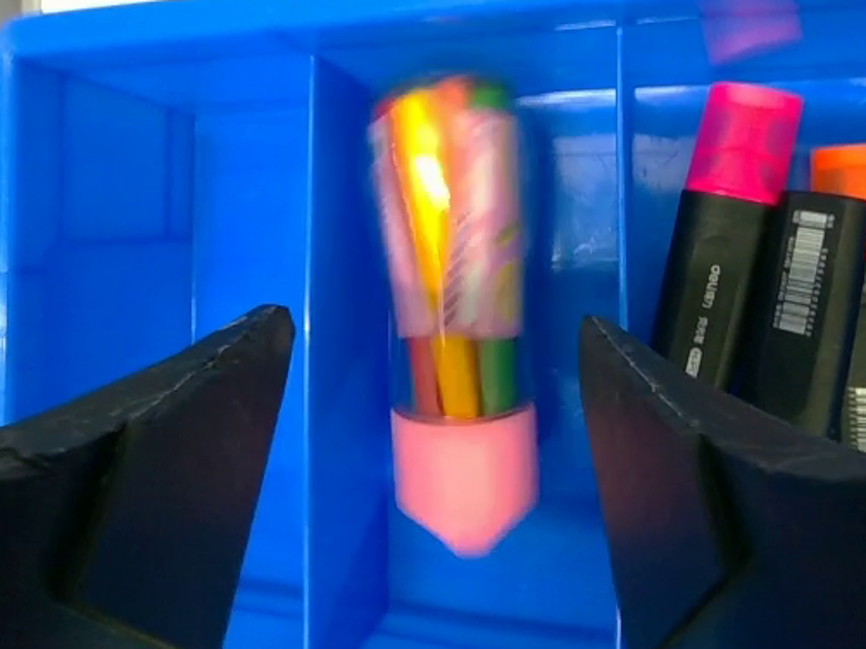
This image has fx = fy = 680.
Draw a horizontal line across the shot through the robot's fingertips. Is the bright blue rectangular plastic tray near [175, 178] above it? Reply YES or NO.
YES
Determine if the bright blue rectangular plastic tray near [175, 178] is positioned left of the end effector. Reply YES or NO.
YES
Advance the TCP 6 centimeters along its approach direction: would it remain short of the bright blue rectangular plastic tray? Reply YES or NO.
YES
